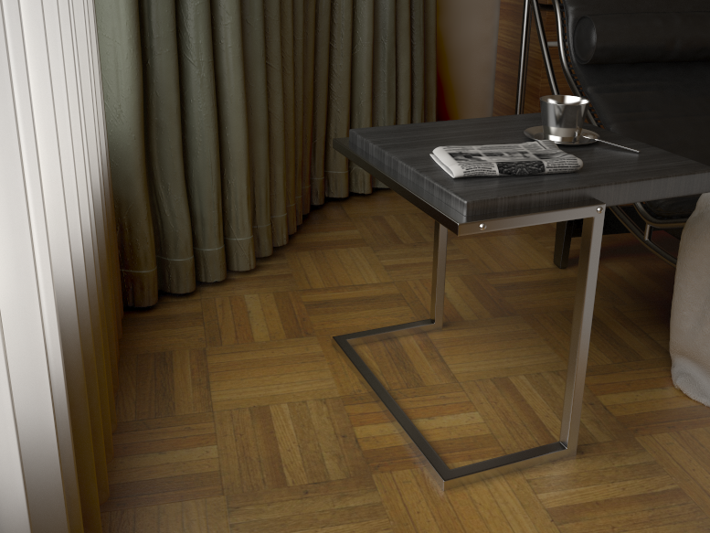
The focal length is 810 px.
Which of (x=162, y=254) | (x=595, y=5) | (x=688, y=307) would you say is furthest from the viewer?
(x=595, y=5)

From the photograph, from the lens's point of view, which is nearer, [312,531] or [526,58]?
[312,531]

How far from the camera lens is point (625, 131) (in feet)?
6.68

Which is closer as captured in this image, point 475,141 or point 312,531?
point 312,531

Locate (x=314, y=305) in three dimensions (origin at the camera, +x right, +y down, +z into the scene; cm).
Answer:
(-10, 10, 208)

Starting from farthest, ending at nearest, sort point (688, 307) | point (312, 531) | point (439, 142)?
1. point (688, 307)
2. point (439, 142)
3. point (312, 531)

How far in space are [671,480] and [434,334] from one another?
645 mm

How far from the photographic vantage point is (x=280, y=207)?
2351 millimetres

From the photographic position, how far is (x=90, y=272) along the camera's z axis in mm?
1288

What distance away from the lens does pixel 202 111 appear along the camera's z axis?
1980 mm

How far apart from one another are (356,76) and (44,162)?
5.96 ft

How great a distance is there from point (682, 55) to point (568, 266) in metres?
0.66

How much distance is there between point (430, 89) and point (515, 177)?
171 cm

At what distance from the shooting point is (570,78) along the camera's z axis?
219 centimetres

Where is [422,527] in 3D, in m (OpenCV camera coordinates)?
(0.11, 0.42, 1.35)

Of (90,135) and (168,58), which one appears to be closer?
(90,135)

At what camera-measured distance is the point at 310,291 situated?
2.16 m

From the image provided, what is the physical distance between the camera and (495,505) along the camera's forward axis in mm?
1404

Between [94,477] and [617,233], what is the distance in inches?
64.8

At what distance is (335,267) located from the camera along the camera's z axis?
2306 mm

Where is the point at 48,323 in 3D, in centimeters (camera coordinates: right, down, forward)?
(-32, 6, 84)

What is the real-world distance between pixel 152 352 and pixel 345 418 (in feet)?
1.67

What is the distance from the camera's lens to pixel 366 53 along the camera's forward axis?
266 cm
